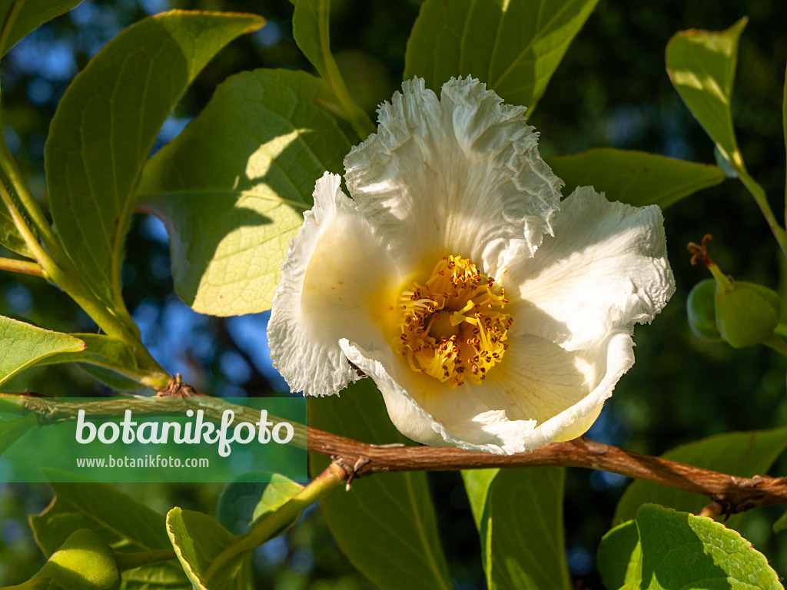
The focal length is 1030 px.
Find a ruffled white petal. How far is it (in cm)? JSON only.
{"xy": [504, 396], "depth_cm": 17.4}
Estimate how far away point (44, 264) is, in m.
0.175
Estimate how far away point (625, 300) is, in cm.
16.4
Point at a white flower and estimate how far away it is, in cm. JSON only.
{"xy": [466, 280], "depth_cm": 18.1}
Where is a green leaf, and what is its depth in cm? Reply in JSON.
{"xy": [123, 131], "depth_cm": 18.3}
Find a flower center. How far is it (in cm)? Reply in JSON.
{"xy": [454, 323], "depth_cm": 18.2}
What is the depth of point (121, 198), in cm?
18.7
